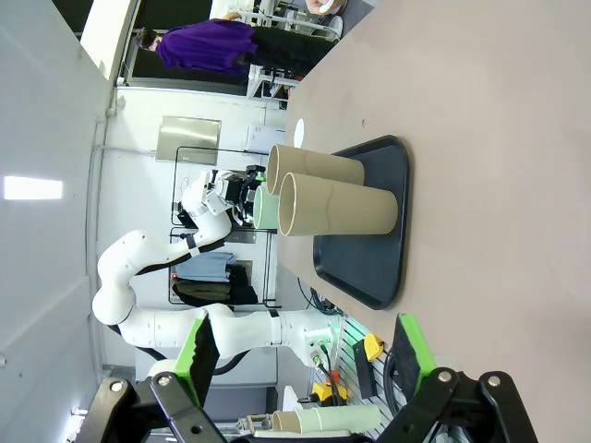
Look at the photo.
**Question:** the point at (92, 72) vs the point at (463, 310), which is further away
**Answer:** the point at (92, 72)

**Question:** By what amount is the point at (351, 125) deeper than the point at (392, 57)?
**Answer:** 14.9 centimetres

**Question:** Do you think the point at (378, 182) or the point at (94, 66) is closer to the camera?
**Answer:** the point at (378, 182)

